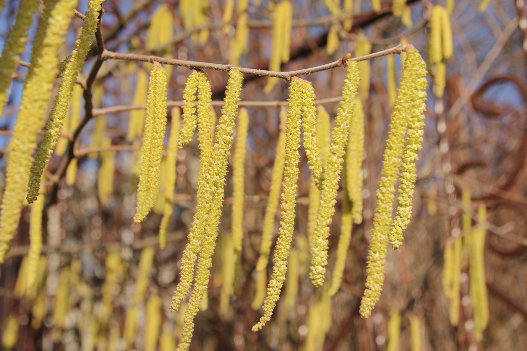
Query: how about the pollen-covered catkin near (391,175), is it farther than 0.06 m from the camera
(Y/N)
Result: Y
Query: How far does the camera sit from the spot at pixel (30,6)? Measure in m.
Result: Estimated at 0.108 m.
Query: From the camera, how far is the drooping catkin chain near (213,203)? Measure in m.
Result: 0.144 m.
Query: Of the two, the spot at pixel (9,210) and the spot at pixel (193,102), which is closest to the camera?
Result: Closer: the spot at pixel (9,210)
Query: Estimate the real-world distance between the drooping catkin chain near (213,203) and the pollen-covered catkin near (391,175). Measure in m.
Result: It's about 0.051 m.
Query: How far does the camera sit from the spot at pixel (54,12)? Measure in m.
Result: Roughly 0.109 m.
